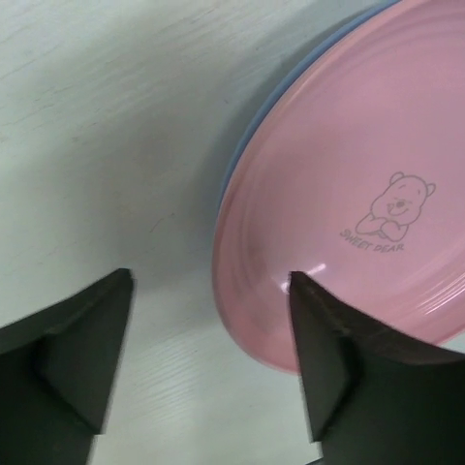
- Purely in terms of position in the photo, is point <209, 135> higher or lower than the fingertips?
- higher
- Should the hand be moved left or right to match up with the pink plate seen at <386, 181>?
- right
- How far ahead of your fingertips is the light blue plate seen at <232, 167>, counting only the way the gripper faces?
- about 5cm
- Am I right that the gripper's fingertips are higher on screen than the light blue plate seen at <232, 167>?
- no
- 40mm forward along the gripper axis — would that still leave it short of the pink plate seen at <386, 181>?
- yes
